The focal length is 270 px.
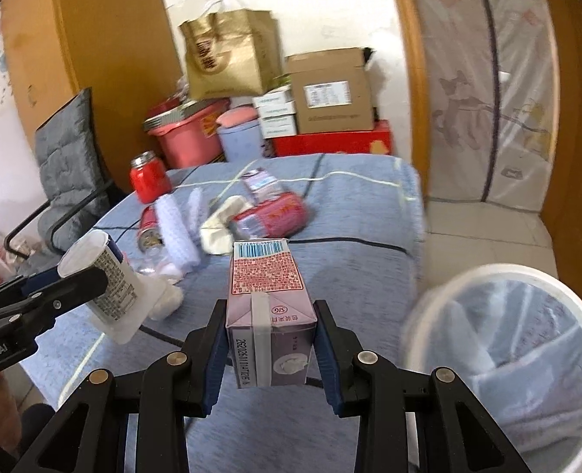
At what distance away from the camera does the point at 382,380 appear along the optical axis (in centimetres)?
6.6

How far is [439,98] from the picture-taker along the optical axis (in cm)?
93.4

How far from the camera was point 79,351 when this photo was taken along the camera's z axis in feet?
0.697

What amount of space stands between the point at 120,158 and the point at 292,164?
2.200 feet

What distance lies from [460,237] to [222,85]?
112.6 cm

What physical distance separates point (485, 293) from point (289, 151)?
774 millimetres

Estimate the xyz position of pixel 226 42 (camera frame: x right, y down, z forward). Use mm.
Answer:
(-186, -605, 644)

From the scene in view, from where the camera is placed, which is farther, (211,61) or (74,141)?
(211,61)

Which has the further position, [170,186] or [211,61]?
[211,61]

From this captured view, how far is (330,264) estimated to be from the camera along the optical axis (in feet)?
0.883

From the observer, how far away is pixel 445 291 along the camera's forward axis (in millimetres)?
215

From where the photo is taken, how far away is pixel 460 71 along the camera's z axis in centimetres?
81.3

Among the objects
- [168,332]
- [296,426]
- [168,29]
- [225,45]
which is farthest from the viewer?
[168,29]

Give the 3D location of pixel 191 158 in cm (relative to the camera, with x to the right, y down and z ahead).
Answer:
(-36.2, -29.1, 89.8)

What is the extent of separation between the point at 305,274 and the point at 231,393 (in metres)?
0.137

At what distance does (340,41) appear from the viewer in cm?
73.7

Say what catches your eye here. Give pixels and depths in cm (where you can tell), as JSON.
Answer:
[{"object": "white trash bin", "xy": [520, 348]}, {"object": "pink strawberry milk carton", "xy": [268, 314], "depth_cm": 10.3}]

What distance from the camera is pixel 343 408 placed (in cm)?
6.3
